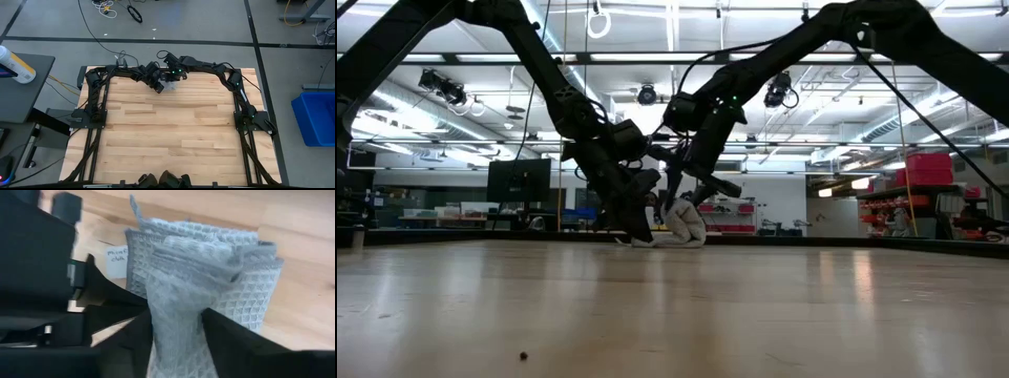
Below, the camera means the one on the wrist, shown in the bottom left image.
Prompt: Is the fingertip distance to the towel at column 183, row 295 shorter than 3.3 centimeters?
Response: yep

